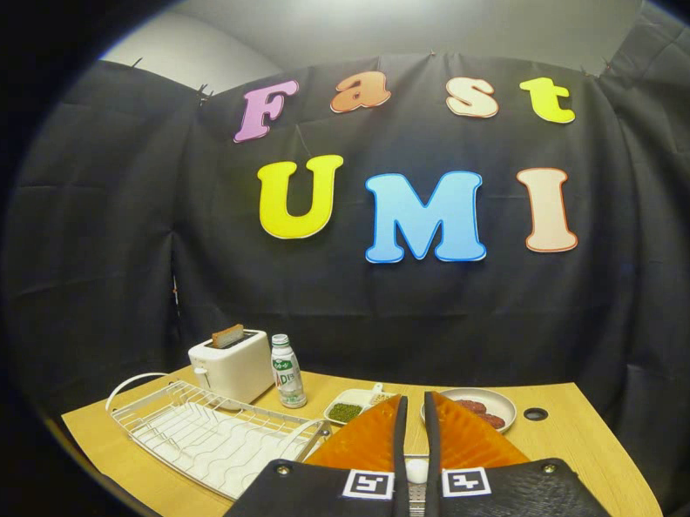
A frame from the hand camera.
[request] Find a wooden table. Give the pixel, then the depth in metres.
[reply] (578, 453), 0.239 metres
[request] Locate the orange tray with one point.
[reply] I can't tell, because I don't see any orange tray.
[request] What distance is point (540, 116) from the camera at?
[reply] I'd say 0.667 metres.
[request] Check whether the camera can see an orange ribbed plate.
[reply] yes
